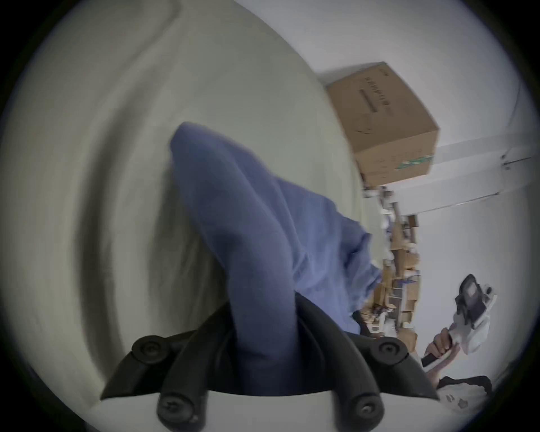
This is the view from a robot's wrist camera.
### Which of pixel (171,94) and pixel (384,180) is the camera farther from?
pixel (384,180)

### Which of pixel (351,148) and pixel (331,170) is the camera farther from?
pixel (351,148)

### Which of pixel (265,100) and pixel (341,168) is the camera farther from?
pixel (341,168)

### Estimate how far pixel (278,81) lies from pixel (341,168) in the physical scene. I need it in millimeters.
269 millimeters

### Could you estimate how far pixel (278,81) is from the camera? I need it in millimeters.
233 millimeters

